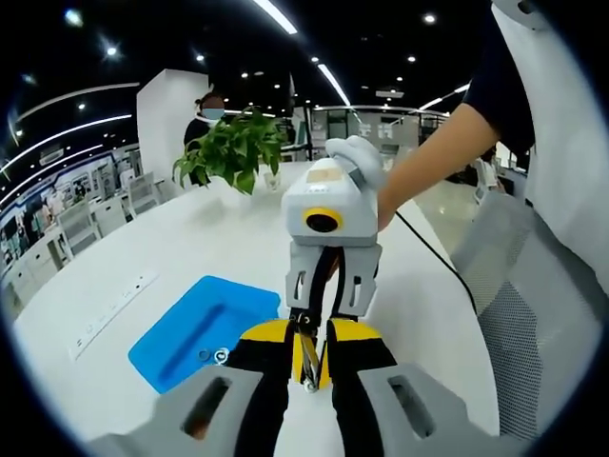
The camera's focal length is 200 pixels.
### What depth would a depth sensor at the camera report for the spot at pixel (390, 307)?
Around 0.24 m

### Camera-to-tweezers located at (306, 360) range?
Around 0.13 m

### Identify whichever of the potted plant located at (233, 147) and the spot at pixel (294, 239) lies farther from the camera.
The potted plant located at (233, 147)

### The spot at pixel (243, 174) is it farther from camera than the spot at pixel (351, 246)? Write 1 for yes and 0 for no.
1

